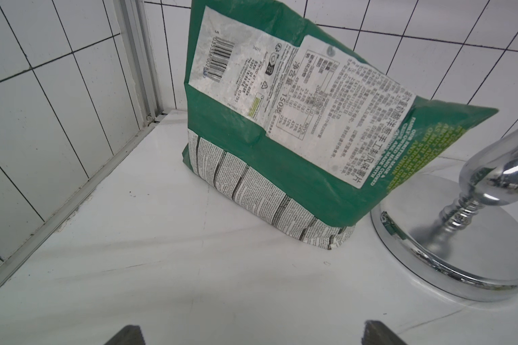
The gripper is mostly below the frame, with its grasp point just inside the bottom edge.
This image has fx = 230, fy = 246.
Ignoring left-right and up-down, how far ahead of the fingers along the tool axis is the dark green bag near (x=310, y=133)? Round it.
13 cm ahead.

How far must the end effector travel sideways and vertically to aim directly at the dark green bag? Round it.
Slide 6 cm right and 5 cm up.

